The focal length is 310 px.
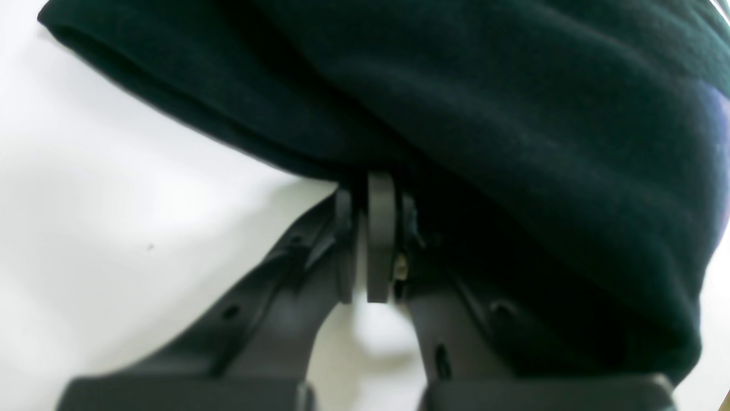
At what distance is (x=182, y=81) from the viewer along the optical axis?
0.323 feet

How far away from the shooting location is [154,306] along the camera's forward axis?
3.63 inches

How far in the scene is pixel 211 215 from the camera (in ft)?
0.325

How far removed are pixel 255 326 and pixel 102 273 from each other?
67mm

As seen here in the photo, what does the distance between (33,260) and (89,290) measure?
1.7cm

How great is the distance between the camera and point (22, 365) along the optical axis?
84 mm

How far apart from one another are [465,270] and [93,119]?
4.61 inches

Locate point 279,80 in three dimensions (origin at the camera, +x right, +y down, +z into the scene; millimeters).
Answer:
(-31, -44, 106)

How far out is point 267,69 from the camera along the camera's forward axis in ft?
0.349

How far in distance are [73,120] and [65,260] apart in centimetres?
4.2

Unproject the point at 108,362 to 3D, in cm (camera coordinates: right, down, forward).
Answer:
(-7.7, 4.5, 9.0)

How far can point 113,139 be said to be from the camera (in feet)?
0.311

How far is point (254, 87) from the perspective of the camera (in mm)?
104

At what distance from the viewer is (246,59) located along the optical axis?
0.105m

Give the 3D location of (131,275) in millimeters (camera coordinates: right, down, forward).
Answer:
(-71, 20, 91)

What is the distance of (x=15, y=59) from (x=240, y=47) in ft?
0.214

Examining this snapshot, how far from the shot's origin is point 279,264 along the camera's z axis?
0.071 metres

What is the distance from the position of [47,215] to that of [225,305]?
72 mm
